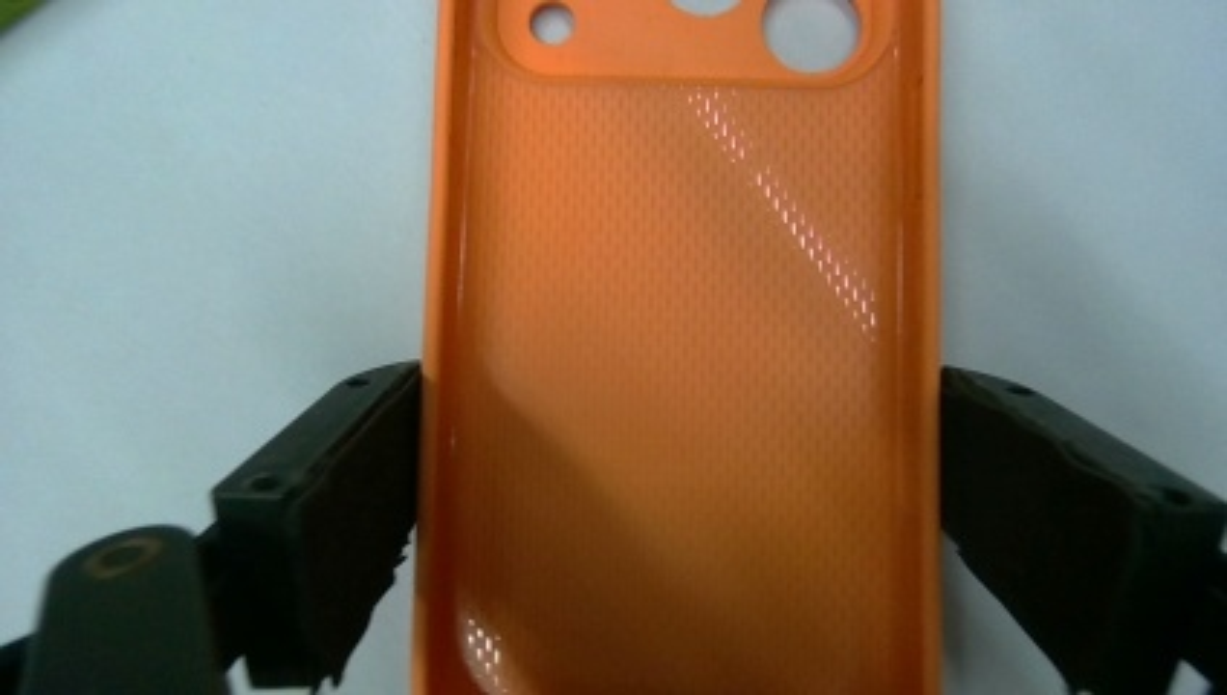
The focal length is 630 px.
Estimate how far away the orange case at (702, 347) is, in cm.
8.4
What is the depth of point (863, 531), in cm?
8.4
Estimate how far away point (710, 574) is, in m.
0.08
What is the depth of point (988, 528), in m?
0.07
